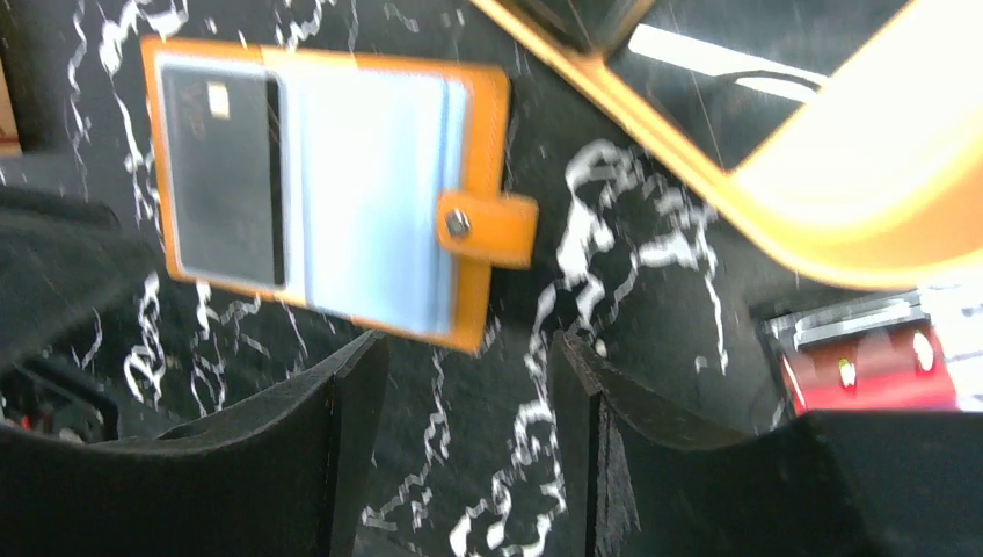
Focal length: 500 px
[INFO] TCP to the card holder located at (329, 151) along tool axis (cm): 7.5
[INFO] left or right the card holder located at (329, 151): left
